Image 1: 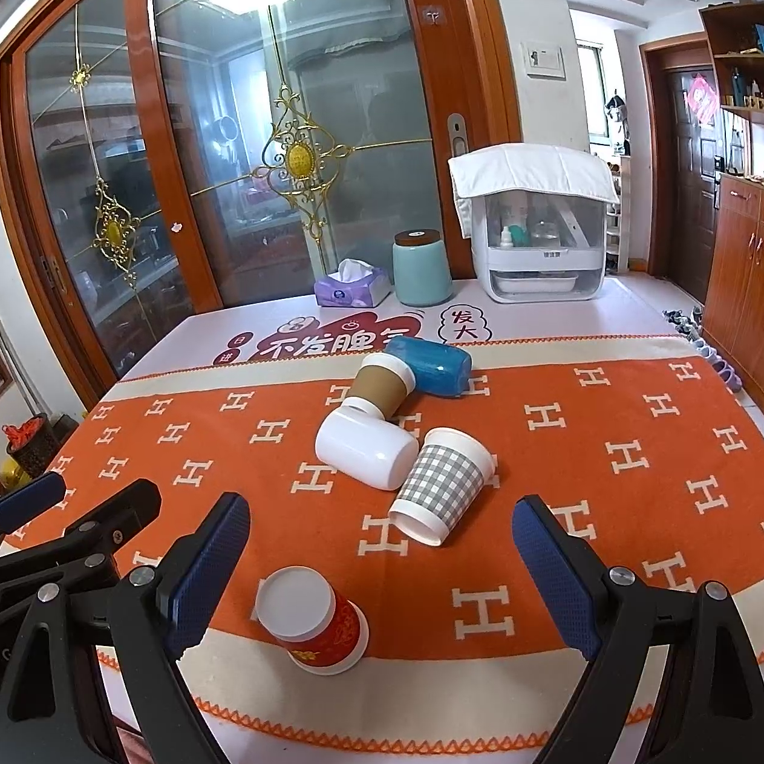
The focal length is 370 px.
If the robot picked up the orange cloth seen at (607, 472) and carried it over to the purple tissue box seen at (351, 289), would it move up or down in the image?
up
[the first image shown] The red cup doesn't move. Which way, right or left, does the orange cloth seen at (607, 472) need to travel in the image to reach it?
left
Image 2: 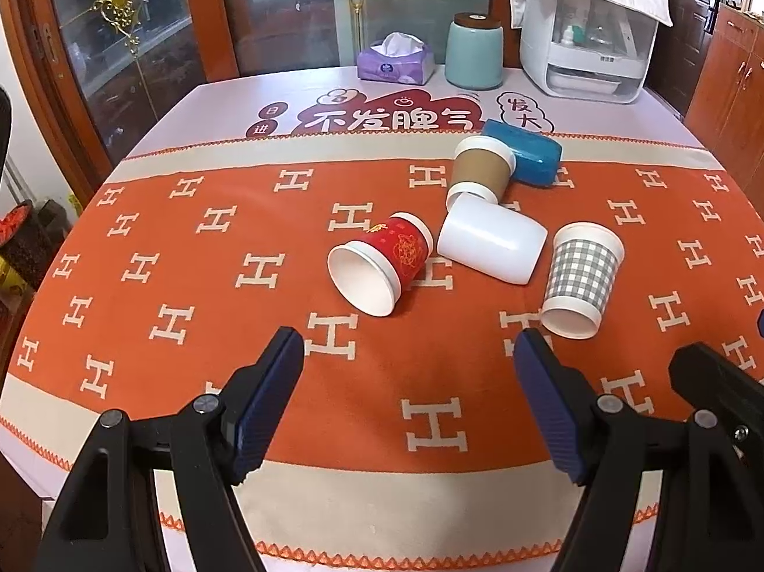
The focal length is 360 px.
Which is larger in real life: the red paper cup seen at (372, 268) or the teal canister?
teal canister
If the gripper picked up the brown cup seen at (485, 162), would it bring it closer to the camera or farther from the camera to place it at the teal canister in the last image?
farther
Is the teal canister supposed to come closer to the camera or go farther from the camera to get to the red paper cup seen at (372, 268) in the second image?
closer
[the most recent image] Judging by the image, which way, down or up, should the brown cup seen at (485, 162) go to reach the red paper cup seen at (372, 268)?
down
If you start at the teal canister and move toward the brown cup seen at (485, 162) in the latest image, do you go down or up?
down
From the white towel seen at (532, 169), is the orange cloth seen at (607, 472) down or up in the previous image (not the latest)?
down
